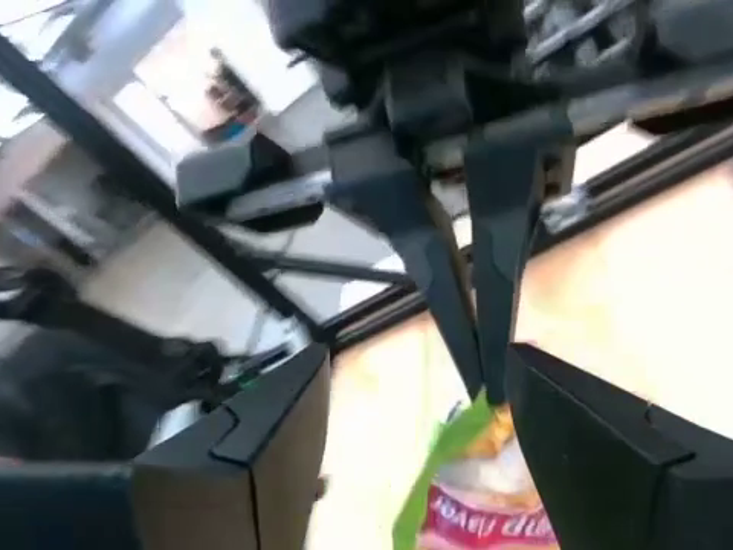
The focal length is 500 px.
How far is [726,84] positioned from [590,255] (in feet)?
1.632

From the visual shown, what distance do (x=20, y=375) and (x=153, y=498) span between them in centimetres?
144.9

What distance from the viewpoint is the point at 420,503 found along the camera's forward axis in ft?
0.465

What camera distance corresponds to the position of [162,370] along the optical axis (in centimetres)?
92.6

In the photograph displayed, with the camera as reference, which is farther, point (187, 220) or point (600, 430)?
point (187, 220)

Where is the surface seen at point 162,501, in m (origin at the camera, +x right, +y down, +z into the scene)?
(-0.016, 0.017, 0.038)

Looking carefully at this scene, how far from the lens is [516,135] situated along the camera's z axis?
5.34 inches

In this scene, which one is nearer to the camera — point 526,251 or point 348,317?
point 526,251

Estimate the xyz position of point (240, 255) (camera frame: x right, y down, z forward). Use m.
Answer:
(-0.177, -0.027, 0.695)

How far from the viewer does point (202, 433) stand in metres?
0.065

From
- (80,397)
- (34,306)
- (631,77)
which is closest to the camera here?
(631,77)

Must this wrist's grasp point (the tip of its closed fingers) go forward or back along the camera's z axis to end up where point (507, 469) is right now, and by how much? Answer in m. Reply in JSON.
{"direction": "forward", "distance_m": 0.034}

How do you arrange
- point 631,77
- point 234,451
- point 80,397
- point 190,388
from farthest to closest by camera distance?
point 80,397 > point 190,388 > point 631,77 > point 234,451

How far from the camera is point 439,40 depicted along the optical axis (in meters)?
0.147

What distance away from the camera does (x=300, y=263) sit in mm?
700

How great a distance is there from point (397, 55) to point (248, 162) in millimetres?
59

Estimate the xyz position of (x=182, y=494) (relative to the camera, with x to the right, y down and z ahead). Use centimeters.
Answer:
(-1.5, 1.8, 4.1)

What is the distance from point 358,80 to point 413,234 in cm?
5.3

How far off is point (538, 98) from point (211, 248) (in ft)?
1.960

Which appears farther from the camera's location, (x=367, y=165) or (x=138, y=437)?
(x=138, y=437)

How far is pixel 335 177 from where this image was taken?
0.154 meters

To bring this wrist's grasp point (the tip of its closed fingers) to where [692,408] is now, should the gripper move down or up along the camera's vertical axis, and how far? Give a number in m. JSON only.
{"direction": "down", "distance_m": 0.093}

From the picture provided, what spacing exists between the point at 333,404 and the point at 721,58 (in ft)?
2.201

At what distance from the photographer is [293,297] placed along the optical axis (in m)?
0.759

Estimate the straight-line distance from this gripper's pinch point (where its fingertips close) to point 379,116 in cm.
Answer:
8.3

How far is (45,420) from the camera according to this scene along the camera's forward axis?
3.934 ft

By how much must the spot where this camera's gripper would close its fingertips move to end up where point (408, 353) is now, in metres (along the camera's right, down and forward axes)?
(0.048, 0.092, 0.592)
